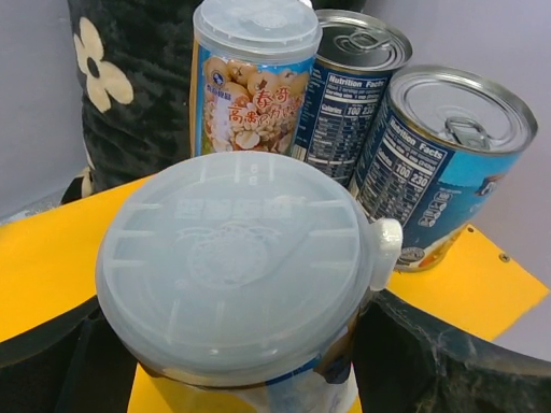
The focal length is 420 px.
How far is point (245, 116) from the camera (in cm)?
22.3
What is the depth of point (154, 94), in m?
0.443
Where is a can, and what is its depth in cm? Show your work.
Position in the image: (451, 130)
Edges: (375, 120), (483, 202)
Size in the image = √((483 - 375)² + (202 - 120)²) = 136 px
Real size ≈ 8.0 cm
Distance = focal length × real size / size in the image = 420 × 8.0 / 136 = 24.7 cm
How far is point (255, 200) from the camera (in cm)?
10.1
